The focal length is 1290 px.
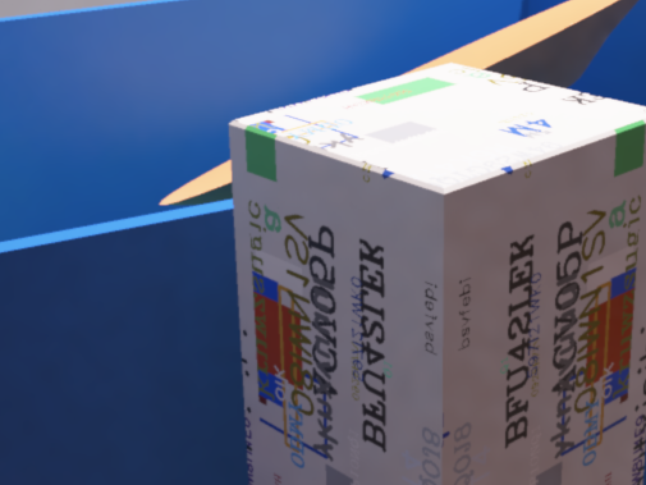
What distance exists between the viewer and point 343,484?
0.28 m

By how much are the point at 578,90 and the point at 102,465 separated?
1.201 feet

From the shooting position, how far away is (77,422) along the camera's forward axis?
0.32 m

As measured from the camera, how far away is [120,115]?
56.6cm

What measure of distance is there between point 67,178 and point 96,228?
266 mm

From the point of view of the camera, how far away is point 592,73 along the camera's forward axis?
605 millimetres

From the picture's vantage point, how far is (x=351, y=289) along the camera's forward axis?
0.26 metres

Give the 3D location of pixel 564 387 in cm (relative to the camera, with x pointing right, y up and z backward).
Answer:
(5.2, -3.1, -27.7)

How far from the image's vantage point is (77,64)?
0.55m

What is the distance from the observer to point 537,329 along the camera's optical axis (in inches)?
10.44

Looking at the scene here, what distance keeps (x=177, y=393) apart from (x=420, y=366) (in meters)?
0.09

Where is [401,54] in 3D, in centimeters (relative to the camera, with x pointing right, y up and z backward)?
(3.7, 9.0, -61.8)

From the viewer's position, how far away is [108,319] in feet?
1.02

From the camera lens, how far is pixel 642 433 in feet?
1.00

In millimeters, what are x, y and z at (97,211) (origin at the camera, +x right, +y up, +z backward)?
(-100, 14, -576)
